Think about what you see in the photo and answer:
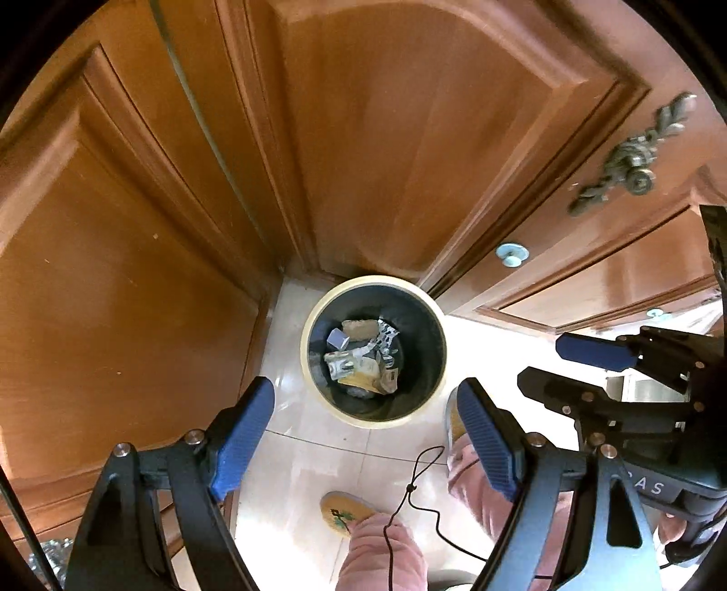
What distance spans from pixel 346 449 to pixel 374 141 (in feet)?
1.979

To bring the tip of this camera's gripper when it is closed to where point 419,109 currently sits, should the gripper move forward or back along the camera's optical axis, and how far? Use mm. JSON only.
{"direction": "forward", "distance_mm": 22}

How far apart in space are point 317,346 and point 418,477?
0.415 metres

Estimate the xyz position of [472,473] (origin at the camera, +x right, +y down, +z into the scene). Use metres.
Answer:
(0.212, 0.315, 0.436)

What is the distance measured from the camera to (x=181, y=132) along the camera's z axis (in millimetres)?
162

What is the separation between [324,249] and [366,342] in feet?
0.878

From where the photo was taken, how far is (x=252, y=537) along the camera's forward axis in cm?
50.0

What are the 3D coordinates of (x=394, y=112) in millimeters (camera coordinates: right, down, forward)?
(23, -137, 161)

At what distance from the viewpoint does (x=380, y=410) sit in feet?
1.606

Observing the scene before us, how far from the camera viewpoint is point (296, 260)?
504 mm

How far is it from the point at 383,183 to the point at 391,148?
0.050 m

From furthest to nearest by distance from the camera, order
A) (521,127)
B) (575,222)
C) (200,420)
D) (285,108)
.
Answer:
(200,420) > (575,222) > (285,108) > (521,127)

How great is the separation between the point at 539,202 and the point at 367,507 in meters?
0.673

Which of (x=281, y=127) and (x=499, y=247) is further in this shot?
(x=499, y=247)

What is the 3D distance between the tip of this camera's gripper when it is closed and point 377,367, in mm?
490

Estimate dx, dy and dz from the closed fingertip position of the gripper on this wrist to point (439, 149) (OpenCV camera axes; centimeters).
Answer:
(6.0, -15.6, 5.4)

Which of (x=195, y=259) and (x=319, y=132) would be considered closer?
(x=319, y=132)

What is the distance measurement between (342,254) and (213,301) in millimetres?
208

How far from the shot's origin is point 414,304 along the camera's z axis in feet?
1.585

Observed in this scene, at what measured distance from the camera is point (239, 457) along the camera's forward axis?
0.255 feet

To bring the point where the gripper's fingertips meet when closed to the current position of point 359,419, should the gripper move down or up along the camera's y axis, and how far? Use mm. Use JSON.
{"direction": "down", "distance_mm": 129}

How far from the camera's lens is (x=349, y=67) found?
0.423ft

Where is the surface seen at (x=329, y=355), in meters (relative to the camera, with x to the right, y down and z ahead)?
(-0.069, 0.101, 0.589)

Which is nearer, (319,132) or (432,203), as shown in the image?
(319,132)

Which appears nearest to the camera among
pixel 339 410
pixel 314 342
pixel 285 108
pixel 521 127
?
pixel 521 127

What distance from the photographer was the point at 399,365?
24.11 inches

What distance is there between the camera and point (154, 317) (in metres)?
0.201
